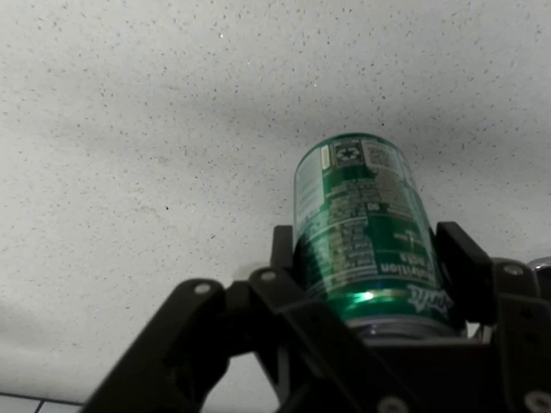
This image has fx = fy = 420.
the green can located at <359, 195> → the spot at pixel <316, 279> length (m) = 0.036
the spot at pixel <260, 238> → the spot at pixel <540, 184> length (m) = 0.276
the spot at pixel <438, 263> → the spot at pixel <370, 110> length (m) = 0.251
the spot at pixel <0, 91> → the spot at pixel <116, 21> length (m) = 0.125
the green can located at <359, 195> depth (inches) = 5.8
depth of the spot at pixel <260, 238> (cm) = 43.7
